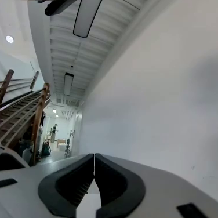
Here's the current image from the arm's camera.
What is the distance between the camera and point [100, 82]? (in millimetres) approximately 1586 millimetres
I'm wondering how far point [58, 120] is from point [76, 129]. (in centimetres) approximately 139.7 centimetres
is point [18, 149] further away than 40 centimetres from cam yep
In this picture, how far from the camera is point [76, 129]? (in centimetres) approximately 279.0 centimetres
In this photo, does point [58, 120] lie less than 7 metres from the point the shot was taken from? yep
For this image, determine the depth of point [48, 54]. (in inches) approximately 51.2 inches
